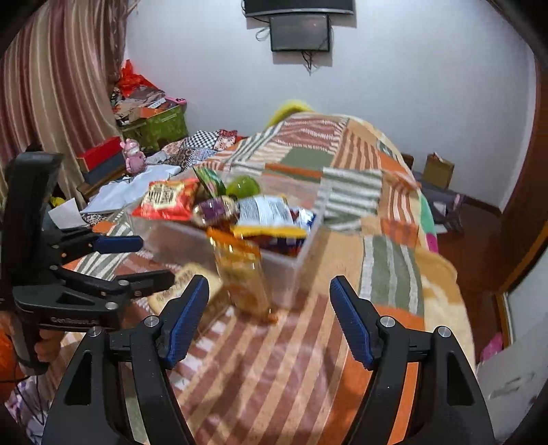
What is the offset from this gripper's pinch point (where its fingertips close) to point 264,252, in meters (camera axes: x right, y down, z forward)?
(-0.004, -0.015, 0.050)

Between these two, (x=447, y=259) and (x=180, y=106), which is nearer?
(x=447, y=259)

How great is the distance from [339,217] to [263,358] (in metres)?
0.258

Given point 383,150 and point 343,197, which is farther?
point 383,150

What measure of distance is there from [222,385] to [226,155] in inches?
23.03

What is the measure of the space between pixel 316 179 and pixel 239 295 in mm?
287

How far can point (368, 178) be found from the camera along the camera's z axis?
0.366 meters

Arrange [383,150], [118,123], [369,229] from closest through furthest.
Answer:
[369,229] → [383,150] → [118,123]

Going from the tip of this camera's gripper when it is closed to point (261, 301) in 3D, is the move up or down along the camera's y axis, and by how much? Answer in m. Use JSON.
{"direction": "down", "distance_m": 0.030}

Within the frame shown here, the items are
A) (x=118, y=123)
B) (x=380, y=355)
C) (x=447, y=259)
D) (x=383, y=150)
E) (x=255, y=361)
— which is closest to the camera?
(x=380, y=355)

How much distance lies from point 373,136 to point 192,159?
84.8cm

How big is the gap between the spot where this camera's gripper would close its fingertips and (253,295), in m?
0.052

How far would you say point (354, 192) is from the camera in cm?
36.6

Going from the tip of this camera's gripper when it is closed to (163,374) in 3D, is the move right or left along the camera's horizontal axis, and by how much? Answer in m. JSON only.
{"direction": "left", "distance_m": 0.033}

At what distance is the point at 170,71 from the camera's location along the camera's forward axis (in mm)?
1358

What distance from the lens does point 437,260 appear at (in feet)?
0.883

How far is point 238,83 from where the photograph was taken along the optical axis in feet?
4.418

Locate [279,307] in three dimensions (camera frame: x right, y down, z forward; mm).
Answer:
(12, 87, 217)

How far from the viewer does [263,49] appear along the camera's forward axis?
43.77 inches

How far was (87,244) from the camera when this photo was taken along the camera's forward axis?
0.147 meters

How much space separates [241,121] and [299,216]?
1.562 m

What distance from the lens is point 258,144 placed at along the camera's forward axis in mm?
577

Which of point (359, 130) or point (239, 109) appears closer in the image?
point (359, 130)

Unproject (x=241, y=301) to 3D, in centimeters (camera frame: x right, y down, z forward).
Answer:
(-2.4, 6.7, 18.3)

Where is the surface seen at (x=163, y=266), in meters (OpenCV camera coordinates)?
(-0.144, 0.054, 0.263)

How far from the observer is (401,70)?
90.2 cm

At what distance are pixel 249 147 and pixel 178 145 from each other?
72.5 cm
